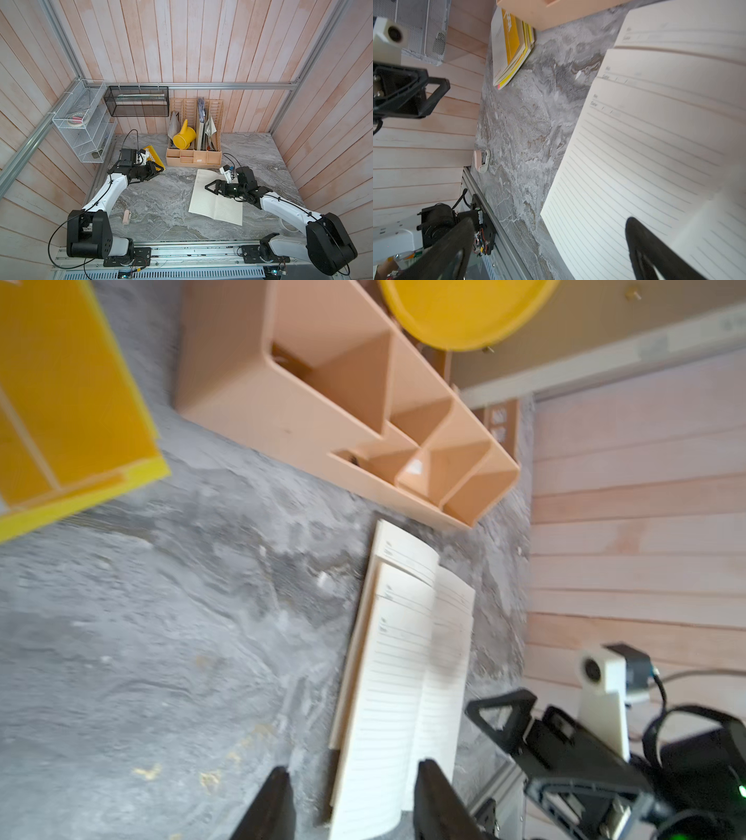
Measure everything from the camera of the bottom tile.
> Estimate the sideways and vertical offset of the closed yellow notebook seen at 13,389 from the gripper's line of sight. (Unit: mm) Roughly is fine.
125 mm left, then 87 mm up
> Robot self-check: advance 30 mm in gripper direction; still short of the closed yellow notebook seen at 13,389? Write 1 for yes and 0 for no.
1
